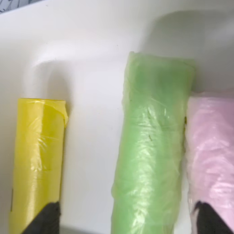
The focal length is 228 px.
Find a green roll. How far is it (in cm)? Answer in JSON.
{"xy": [149, 154], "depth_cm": 14.9}
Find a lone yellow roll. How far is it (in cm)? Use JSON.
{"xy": [38, 150], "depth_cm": 21.1}
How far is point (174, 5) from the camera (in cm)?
16.4
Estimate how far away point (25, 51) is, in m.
0.24
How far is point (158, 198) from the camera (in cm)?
14.7
